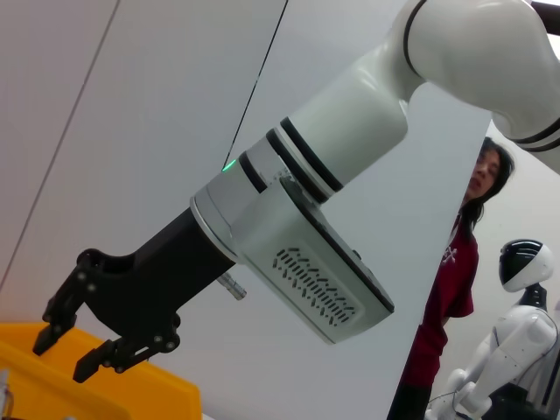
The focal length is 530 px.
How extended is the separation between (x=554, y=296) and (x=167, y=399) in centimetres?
193.1

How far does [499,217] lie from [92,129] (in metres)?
1.894

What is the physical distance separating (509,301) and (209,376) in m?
1.543

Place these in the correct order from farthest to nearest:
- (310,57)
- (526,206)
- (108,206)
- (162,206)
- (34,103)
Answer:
(526,206), (310,57), (162,206), (108,206), (34,103)

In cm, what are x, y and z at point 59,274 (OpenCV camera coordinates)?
(-24.0, 7.0, 60.2)

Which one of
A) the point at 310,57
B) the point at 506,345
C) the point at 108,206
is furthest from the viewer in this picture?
the point at 506,345

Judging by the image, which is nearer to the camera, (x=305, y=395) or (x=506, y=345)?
(x=305, y=395)

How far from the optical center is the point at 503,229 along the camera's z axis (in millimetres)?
2116

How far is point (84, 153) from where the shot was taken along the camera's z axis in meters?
0.576

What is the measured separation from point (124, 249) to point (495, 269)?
68.32 inches

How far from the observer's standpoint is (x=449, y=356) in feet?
6.738

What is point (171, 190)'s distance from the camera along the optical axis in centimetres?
76.7

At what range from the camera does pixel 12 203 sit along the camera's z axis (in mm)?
506

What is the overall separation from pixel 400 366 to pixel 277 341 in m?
0.191

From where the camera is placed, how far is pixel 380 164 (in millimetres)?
856

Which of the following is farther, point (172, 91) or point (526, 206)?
point (526, 206)

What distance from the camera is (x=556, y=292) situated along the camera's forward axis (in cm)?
207.6

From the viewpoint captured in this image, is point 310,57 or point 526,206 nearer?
point 310,57

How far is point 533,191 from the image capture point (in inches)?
84.05

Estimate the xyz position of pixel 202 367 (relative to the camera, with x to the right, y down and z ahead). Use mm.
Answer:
(-115, 250, 857)

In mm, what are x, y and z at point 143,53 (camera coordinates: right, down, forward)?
(-149, -181, 611)

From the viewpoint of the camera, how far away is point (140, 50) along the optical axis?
60.6 cm

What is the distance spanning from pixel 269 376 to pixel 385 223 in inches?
11.94
